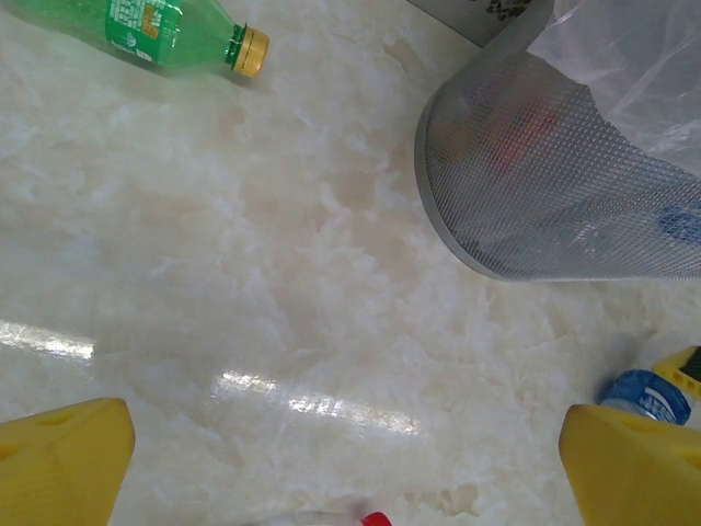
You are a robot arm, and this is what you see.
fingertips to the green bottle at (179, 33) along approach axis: 23.0 cm
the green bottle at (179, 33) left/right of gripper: left
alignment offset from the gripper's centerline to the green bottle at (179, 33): left by 10.4 cm; up by 8.6 cm
